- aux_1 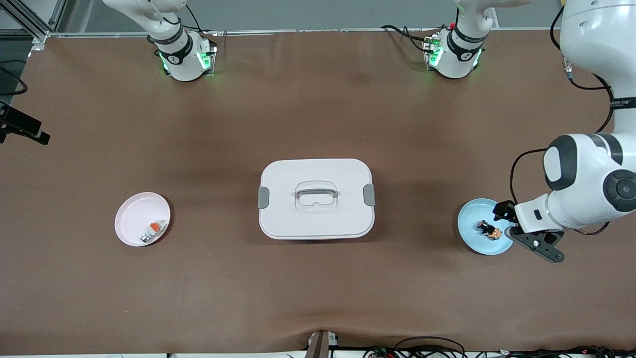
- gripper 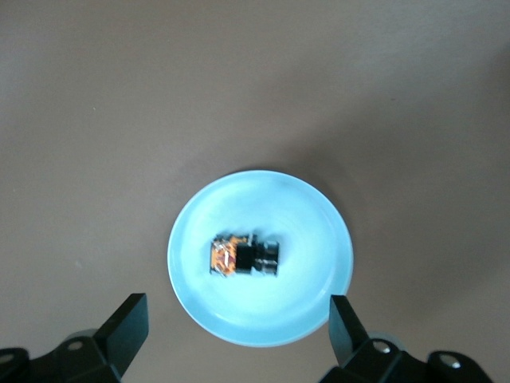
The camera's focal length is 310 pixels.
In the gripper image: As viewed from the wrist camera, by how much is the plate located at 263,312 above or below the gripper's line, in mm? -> 79 mm down
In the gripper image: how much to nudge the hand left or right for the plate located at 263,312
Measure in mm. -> 16 mm to the right
